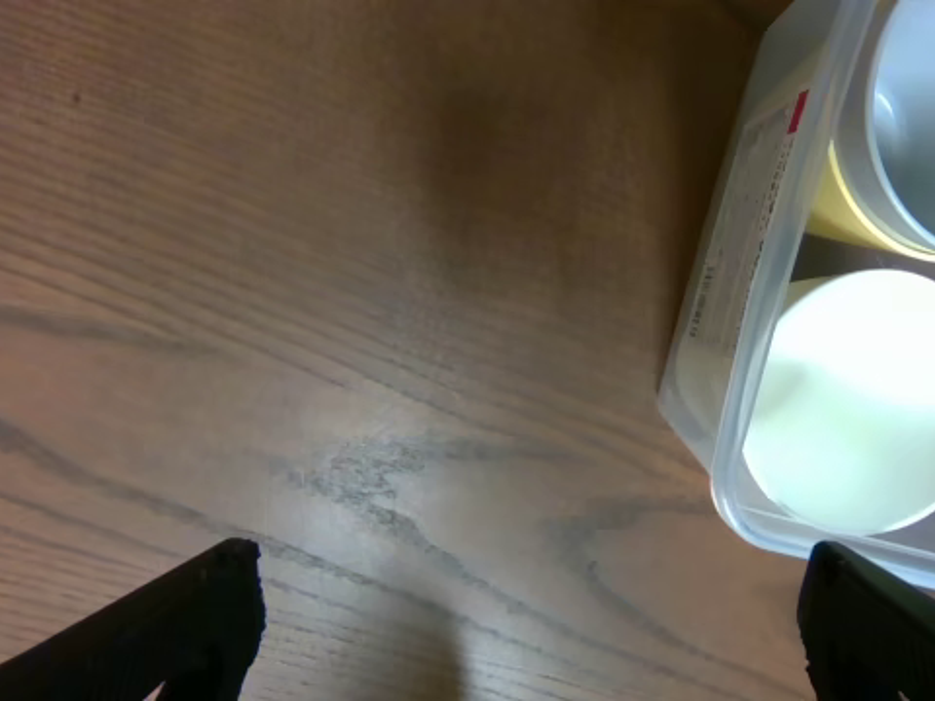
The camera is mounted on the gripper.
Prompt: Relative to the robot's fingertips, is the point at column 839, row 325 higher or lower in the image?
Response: higher

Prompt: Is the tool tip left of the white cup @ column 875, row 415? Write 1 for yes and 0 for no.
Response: 1

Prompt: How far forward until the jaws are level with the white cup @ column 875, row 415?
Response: approx. 9.9 centimeters

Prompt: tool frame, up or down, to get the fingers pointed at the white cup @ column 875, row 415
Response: down

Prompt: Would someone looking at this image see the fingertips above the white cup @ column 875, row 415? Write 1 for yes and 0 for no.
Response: 0

